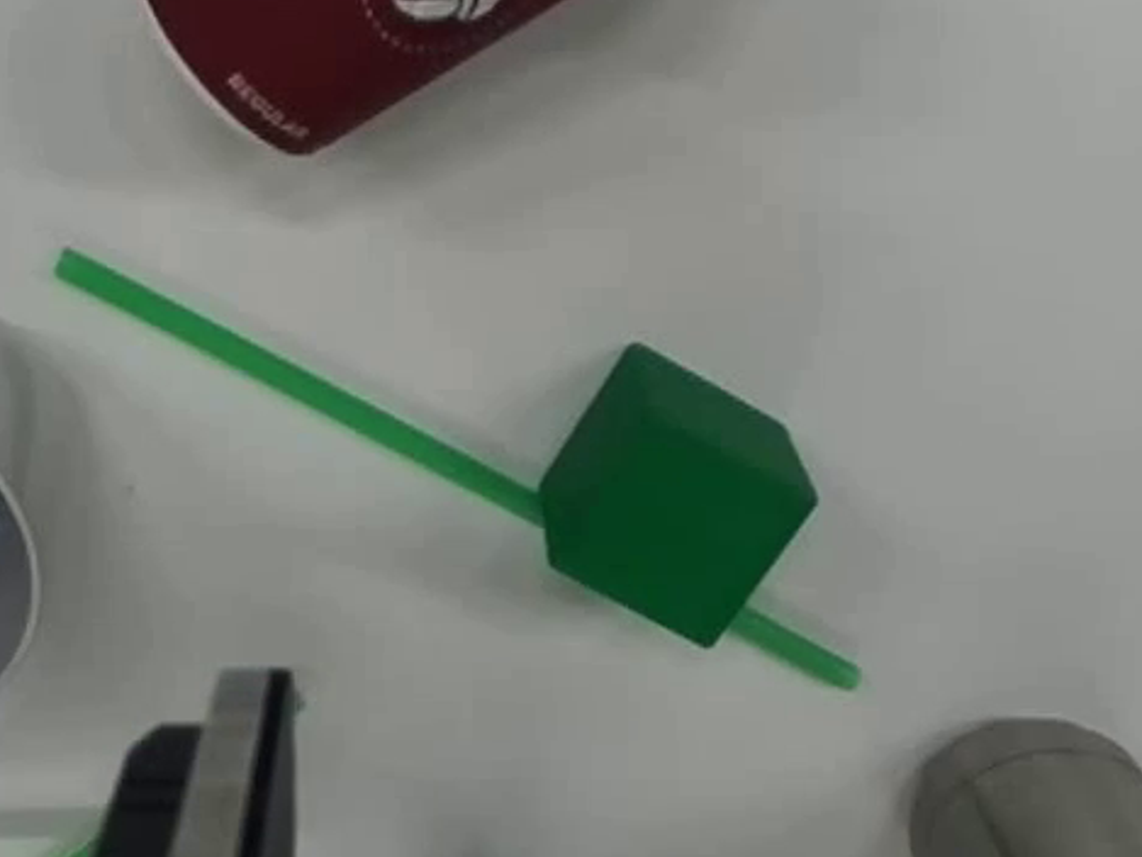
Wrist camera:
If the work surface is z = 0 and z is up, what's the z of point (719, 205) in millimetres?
0 millimetres

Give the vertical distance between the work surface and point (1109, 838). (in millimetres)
66 millimetres

